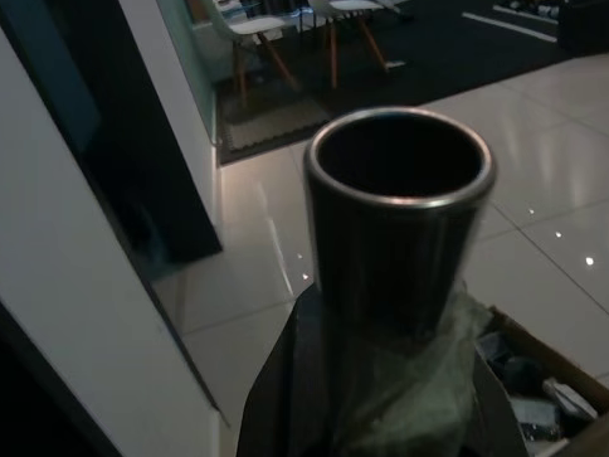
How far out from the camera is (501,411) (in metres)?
0.074

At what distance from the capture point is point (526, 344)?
0.940 m

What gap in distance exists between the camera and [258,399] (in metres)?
0.076

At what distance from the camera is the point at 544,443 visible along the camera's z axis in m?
0.799

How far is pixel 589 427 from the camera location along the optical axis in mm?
742

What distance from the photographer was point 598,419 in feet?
2.440

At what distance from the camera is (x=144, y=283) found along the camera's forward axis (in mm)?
936

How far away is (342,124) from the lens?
0.243ft

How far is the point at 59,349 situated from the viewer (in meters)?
0.586
